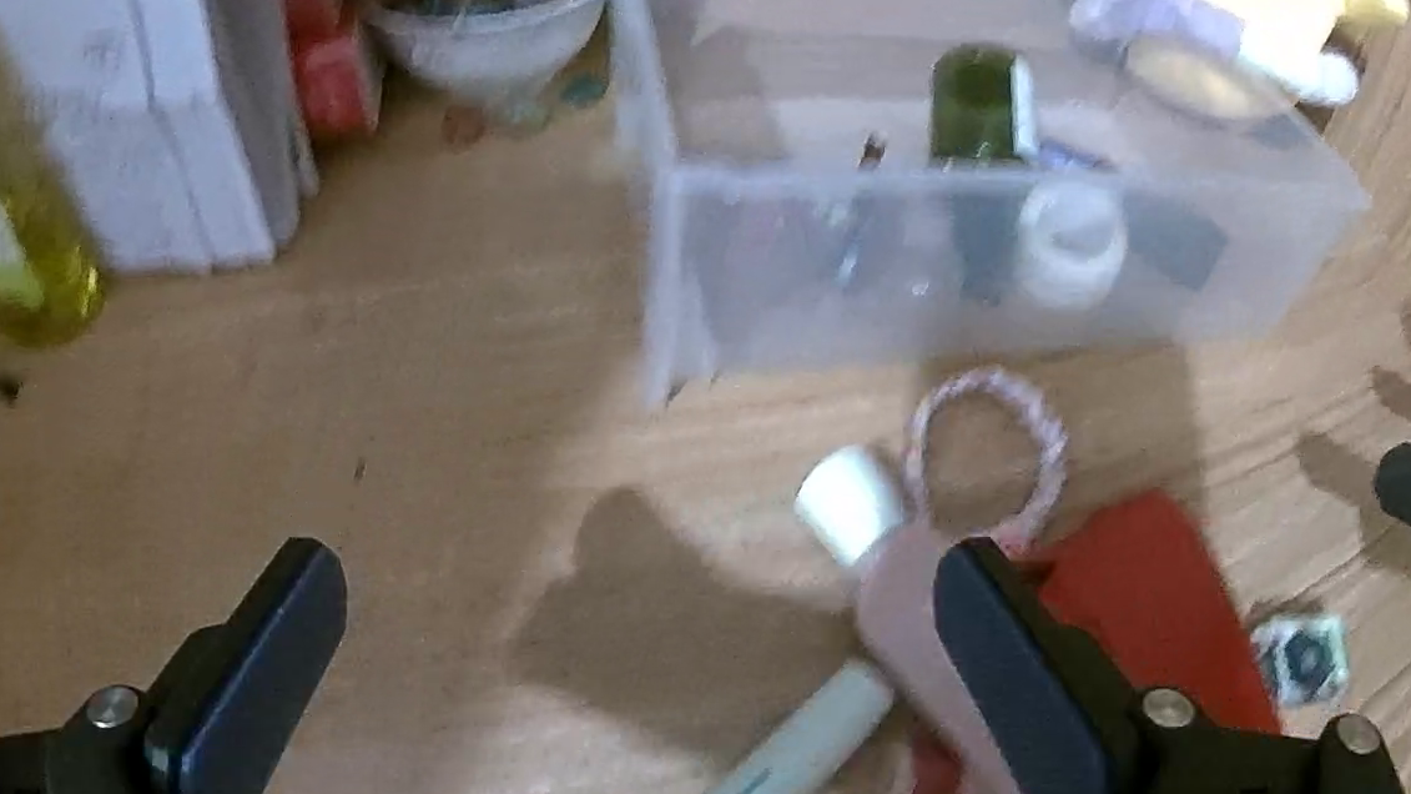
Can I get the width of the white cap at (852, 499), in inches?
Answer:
0.9 in
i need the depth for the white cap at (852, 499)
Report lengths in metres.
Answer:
0.170 m
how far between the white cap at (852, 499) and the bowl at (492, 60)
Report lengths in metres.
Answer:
0.204 m
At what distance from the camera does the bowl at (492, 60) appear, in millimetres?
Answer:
273 mm
